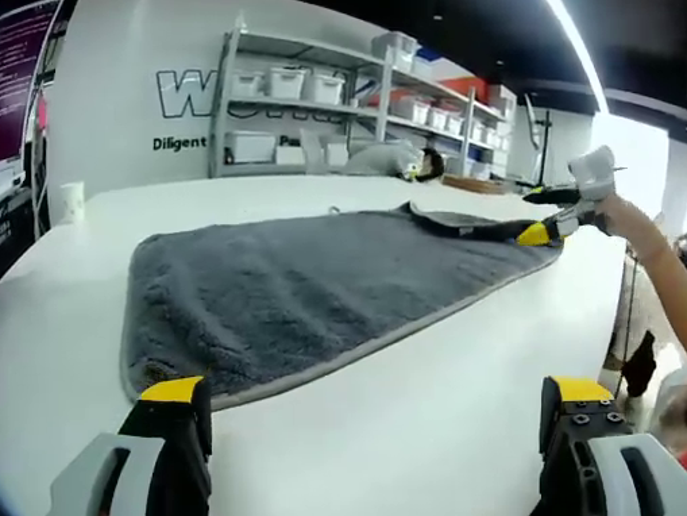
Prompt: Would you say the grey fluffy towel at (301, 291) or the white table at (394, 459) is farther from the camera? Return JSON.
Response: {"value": "grey fluffy towel"}

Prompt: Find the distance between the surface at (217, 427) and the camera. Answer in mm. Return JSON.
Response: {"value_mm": 123}

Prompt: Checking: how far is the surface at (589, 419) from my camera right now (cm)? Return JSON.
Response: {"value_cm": 5.3}

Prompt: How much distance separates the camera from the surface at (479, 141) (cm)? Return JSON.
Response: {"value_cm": 357.5}

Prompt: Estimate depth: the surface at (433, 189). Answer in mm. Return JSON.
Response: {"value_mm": 1157}

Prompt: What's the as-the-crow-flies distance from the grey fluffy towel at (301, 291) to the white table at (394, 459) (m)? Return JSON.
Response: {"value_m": 0.168}

